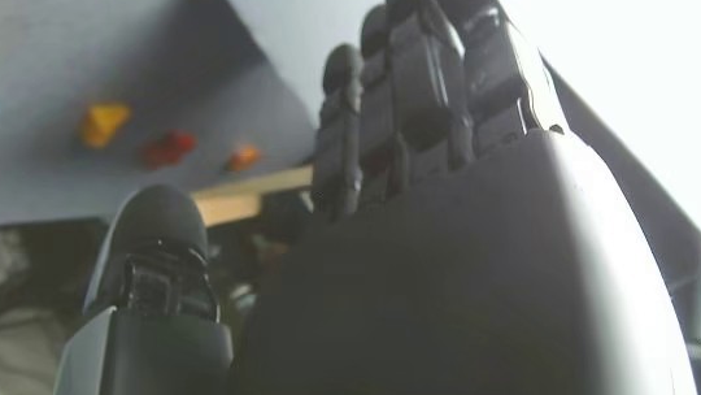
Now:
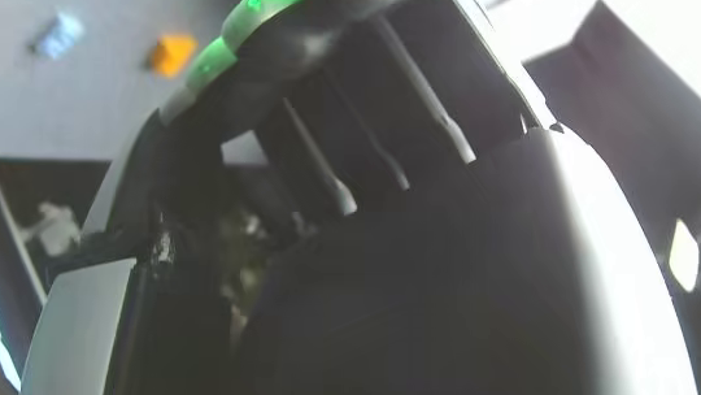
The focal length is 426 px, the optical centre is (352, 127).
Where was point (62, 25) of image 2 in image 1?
out of view
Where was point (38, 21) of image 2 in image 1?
out of view
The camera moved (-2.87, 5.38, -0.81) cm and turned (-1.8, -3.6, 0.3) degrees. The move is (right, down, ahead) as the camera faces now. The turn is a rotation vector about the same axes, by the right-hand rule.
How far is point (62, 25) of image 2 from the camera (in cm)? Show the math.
In image 1: out of view, so can't triangulate
Estimated depth ≈ 29.9 cm
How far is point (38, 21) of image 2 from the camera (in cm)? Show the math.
In image 1: out of view, so can't triangulate
Estimated depth ≈ 29.4 cm
